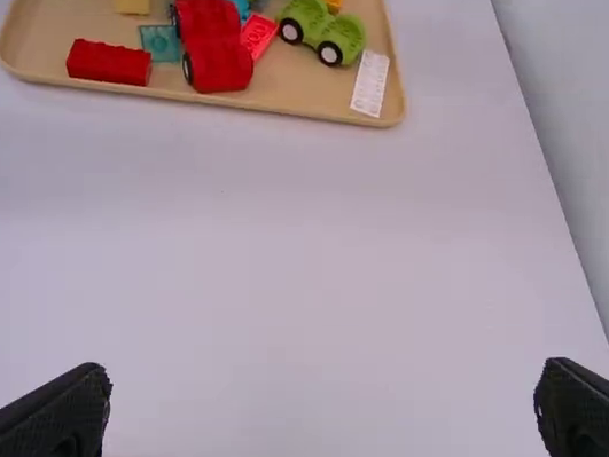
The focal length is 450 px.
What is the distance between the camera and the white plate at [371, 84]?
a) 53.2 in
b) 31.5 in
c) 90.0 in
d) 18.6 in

d) 18.6 in

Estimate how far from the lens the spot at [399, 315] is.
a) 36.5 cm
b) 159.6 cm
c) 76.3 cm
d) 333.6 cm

a) 36.5 cm

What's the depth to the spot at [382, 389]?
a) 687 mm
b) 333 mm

b) 333 mm

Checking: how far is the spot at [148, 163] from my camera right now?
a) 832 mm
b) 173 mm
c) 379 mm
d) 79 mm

c) 379 mm

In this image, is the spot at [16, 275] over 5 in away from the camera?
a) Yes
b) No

a) Yes

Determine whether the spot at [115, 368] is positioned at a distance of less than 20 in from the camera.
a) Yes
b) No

a) Yes

